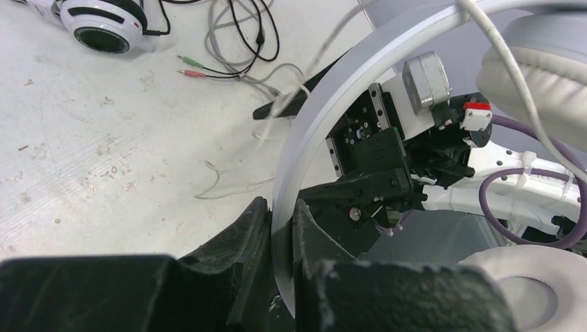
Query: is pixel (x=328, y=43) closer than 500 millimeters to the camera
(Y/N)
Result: N
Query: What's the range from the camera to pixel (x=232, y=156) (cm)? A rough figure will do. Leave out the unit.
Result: 54
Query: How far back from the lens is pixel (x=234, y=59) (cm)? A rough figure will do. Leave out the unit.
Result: 56
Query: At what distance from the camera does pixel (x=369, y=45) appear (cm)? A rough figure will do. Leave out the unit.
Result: 10
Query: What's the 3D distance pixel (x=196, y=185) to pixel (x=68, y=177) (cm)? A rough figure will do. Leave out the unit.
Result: 18
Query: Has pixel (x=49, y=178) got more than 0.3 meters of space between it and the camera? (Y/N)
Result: Y
